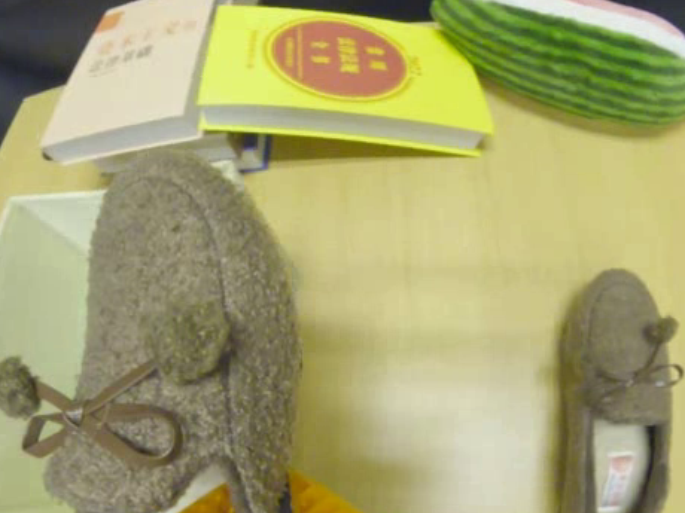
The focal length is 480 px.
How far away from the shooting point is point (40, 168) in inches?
20.91

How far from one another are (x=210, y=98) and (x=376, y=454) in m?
0.342

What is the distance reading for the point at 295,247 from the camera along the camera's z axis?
0.424 m

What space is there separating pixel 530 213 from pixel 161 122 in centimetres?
33.2

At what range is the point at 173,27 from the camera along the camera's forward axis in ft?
1.426

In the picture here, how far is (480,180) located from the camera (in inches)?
17.14

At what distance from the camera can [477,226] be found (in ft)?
1.347

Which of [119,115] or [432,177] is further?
[432,177]

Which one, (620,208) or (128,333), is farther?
(620,208)

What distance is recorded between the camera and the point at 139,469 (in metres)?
0.108

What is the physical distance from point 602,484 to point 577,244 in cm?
23.0

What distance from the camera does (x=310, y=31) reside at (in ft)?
1.390

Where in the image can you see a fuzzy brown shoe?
[185, 339]

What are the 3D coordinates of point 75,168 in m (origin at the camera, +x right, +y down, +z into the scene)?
(-0.322, -0.130, 0.515)

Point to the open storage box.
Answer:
(27,286)

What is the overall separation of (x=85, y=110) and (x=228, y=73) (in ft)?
0.478

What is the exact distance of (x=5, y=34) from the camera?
1.781 feet

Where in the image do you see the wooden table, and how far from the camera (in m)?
(438,339), 0.361 m

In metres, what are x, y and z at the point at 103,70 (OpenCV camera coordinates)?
(-0.237, -0.229, 0.420)
